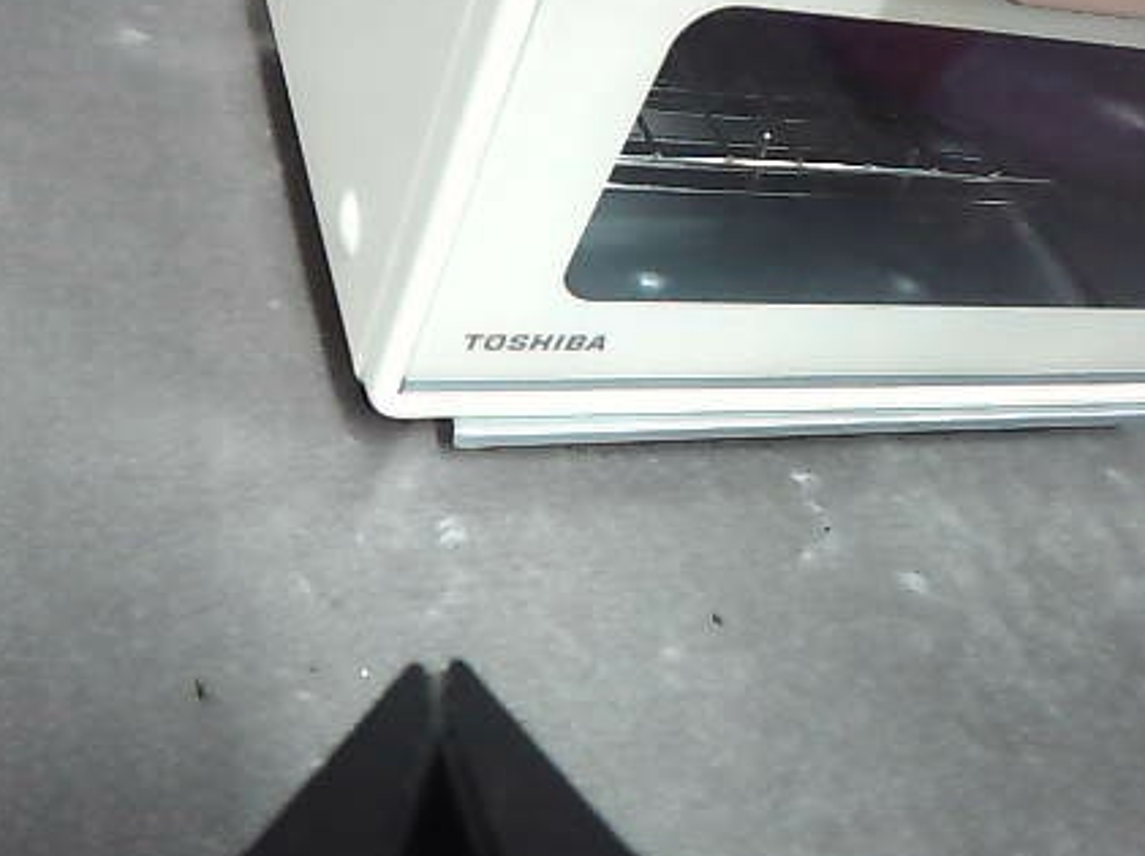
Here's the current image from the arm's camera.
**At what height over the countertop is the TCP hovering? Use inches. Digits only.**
6.7

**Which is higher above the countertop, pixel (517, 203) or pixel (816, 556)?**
pixel (517, 203)

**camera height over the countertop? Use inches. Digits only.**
11.0

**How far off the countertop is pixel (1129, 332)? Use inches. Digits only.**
2.3

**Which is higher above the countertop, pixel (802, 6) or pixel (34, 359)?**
pixel (802, 6)

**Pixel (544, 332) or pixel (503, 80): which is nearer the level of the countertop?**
pixel (544, 332)

